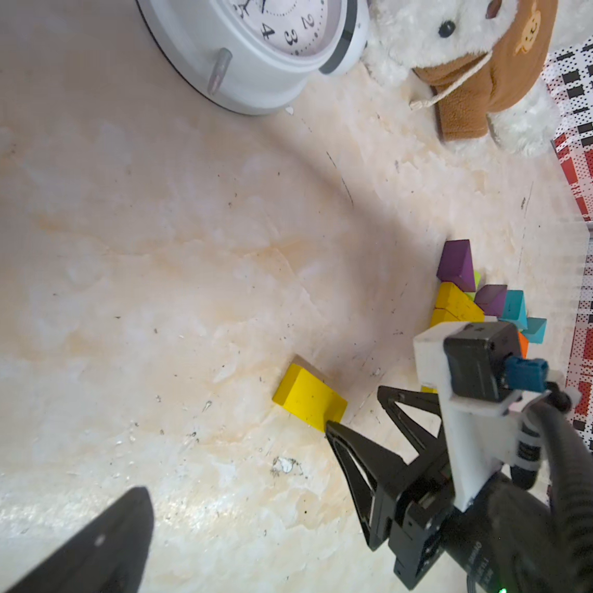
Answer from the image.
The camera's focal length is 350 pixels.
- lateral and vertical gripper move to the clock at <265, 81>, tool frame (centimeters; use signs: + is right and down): -3.2, -10.6
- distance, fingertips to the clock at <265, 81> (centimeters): 20.3
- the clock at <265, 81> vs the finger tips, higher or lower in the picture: higher
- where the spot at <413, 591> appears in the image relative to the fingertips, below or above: below
